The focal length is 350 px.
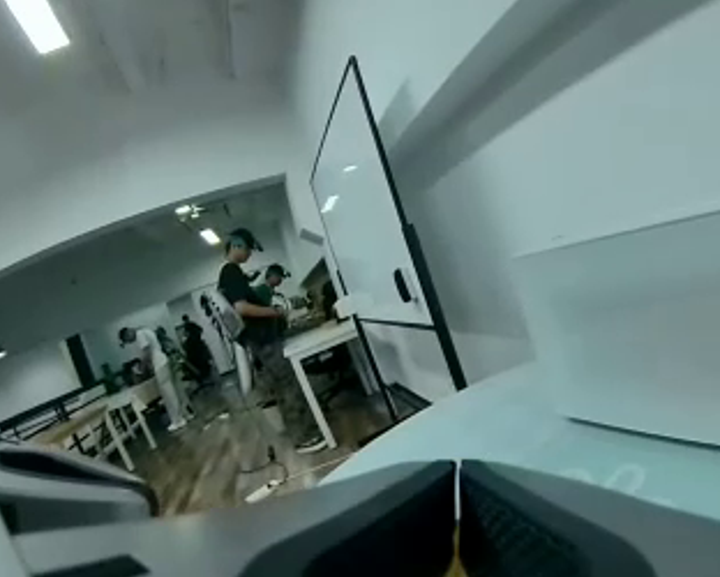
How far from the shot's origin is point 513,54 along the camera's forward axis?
2.401ft

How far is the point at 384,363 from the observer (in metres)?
3.116

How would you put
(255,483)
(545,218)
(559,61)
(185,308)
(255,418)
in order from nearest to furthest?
(559,61) < (545,218) < (255,483) < (255,418) < (185,308)

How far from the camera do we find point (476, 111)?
98.0 centimetres

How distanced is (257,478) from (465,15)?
285.8cm

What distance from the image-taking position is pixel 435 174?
1.347 m

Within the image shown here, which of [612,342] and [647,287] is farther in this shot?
[612,342]

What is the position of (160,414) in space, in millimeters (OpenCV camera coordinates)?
(-2976, 1760, 4908)

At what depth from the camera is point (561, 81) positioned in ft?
2.117

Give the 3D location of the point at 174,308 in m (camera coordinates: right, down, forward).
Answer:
(-2.824, 0.279, 5.307)

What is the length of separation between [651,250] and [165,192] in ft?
11.108

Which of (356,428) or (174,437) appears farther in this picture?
(174,437)

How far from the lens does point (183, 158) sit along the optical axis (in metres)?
2.965

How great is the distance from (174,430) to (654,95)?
590.1 cm

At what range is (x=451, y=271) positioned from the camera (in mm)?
1497

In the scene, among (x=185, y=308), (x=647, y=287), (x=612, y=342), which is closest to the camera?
(x=647, y=287)

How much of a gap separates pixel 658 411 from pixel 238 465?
10.459 feet

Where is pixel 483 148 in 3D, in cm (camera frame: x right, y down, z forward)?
(37.0, -44.8, 100.8)

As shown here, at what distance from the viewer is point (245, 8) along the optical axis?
221.6cm

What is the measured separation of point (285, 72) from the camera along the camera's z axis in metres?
2.877

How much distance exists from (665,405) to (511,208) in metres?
0.823

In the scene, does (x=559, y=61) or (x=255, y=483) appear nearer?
(x=559, y=61)

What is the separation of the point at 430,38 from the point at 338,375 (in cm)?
321.2
